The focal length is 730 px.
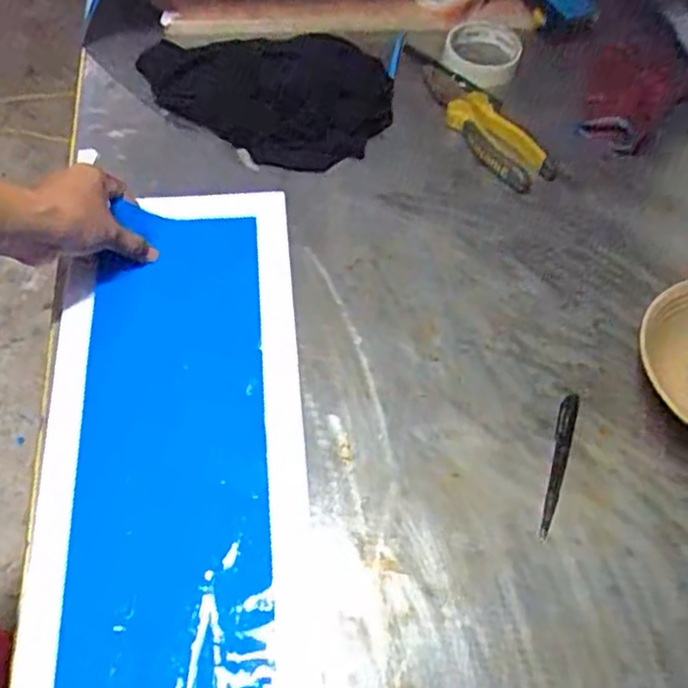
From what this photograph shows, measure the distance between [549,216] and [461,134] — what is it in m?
0.129

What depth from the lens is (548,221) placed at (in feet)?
2.330

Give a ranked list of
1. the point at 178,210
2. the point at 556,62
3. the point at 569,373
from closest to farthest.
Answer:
the point at 569,373 → the point at 178,210 → the point at 556,62

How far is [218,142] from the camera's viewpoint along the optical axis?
76.9 centimetres

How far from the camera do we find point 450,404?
1.988ft

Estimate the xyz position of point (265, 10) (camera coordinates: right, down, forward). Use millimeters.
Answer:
(-91, -383, 832)

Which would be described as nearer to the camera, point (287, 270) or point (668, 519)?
point (668, 519)

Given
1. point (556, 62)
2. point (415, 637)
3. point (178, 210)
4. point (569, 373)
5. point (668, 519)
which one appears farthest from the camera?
point (556, 62)

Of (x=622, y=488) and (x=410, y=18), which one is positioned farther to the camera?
(x=410, y=18)

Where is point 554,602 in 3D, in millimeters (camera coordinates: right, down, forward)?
(153, 188, 528)

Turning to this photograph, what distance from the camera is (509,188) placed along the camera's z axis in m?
0.737

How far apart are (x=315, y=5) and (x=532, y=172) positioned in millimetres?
324

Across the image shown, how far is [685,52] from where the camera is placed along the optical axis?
0.753 meters

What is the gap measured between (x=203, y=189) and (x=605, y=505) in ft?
1.527

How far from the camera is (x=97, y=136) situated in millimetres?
760

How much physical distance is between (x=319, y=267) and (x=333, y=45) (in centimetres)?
24.2

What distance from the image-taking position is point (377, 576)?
53.1cm

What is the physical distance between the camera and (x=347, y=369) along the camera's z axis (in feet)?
2.038

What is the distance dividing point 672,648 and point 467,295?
32.2cm

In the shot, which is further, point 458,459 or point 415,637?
point 458,459

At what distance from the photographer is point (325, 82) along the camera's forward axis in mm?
730

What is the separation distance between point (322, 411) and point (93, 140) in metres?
0.399

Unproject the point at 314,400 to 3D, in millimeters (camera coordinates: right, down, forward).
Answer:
(-25, 47, 604)
